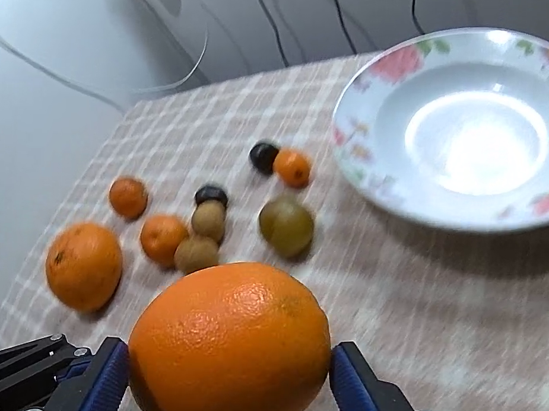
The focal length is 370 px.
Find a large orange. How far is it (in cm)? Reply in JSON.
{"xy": [231, 347], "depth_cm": 10.2}
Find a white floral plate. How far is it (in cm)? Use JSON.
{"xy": [472, 128], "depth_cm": 17.9}
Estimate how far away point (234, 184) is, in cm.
28.4
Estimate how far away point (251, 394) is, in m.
0.101
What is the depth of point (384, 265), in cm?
17.7
